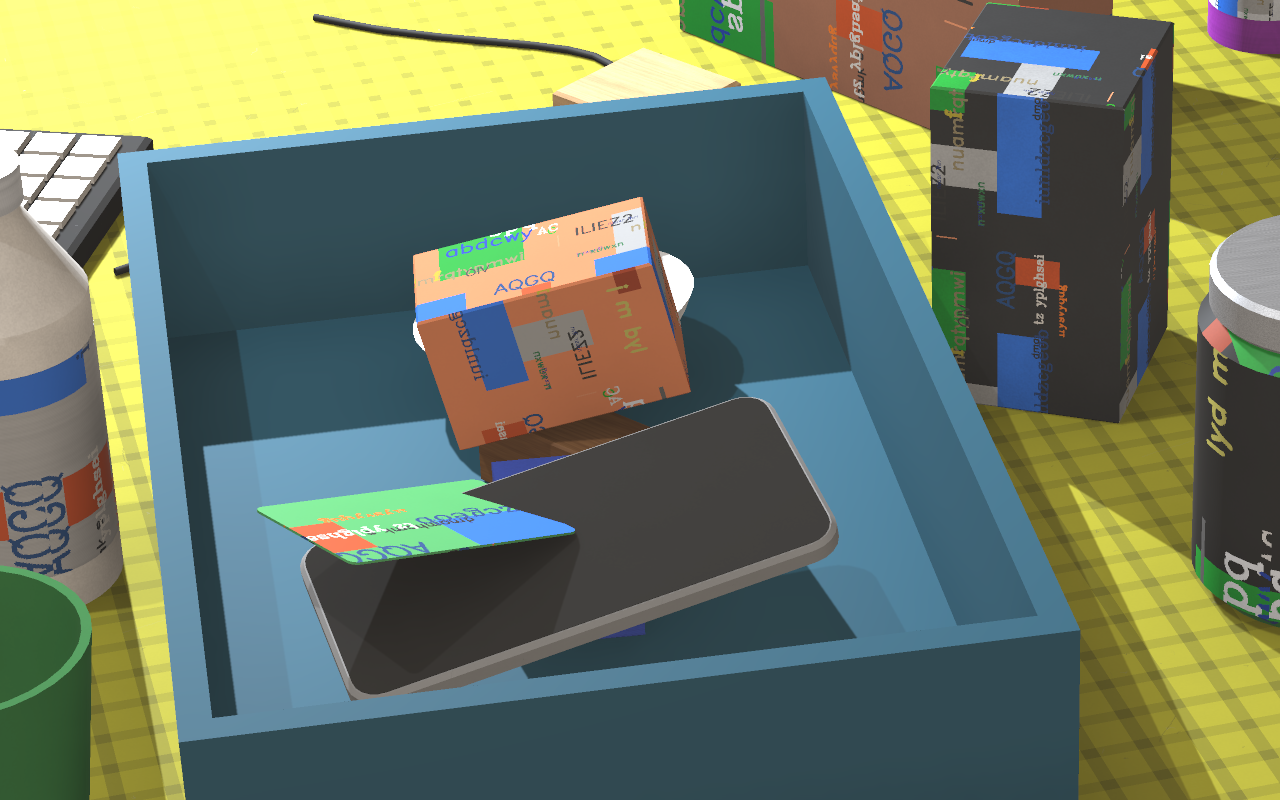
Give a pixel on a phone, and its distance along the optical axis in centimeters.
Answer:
[595,581], 126.2 centimeters

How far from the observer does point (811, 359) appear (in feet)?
4.83

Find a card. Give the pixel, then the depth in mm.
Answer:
(409,522), 1268 mm

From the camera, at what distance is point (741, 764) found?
118.8 cm

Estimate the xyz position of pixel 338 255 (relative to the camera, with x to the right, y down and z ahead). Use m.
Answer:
(-0.110, -0.053, 1.503)

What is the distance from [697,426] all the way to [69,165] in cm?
39.6

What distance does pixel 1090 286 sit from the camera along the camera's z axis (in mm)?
1407

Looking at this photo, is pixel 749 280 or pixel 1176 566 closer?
pixel 1176 566

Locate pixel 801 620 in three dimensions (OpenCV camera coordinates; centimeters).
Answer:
(5.2, 7.1, 132.6)

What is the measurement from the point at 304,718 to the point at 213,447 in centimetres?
29.2

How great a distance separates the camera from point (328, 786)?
3.835 feet

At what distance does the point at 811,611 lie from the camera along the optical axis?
4.364ft

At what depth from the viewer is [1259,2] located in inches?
65.84

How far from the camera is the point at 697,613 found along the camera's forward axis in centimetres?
133.2

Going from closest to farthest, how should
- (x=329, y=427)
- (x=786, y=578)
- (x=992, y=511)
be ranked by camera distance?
(x=992, y=511) → (x=786, y=578) → (x=329, y=427)

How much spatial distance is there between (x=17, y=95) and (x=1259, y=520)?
2.075ft

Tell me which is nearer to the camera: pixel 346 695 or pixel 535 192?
pixel 346 695

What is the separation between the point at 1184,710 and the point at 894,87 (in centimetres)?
43.2

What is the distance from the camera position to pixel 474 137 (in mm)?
1488
